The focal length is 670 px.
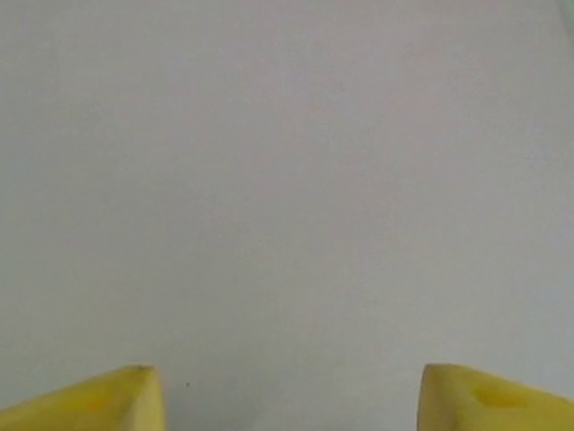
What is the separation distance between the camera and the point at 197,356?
119 mm

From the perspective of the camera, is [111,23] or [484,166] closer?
[111,23]

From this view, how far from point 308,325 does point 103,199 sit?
4.4cm

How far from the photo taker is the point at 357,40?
0.124 metres

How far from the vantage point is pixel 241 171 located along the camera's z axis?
0.389 ft

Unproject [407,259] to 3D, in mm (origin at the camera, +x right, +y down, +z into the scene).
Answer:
(23, 8, 133)

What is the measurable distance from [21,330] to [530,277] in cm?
10.0

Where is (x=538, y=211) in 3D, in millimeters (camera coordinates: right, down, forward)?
(53, -1, 143)

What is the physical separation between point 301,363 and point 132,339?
0.032 metres

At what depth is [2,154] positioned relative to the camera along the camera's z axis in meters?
0.104

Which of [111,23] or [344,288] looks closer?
[111,23]

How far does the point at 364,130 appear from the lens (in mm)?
127

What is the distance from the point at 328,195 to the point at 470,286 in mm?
37

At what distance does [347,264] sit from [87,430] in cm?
6.4

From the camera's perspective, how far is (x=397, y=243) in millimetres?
131

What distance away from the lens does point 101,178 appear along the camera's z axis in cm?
11.0

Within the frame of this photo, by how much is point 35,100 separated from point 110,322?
0.126ft

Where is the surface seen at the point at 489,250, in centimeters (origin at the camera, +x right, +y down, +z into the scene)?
(4.1, 0.7, 13.9)

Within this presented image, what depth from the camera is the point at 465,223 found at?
0.137 metres

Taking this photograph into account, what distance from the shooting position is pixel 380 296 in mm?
131

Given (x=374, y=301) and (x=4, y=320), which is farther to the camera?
(x=374, y=301)
